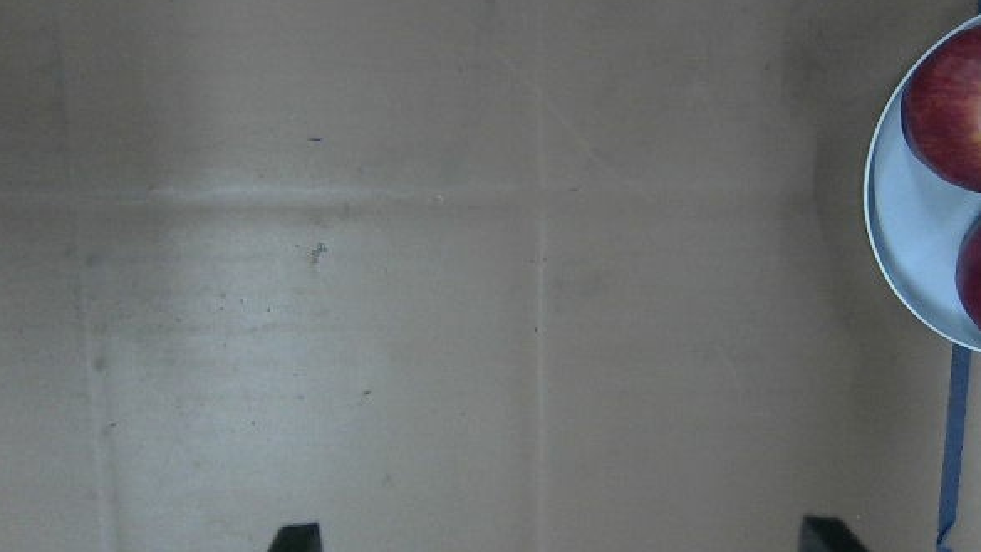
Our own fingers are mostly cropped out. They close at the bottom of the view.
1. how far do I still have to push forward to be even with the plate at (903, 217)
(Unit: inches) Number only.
10.1
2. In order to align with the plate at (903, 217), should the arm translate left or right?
right
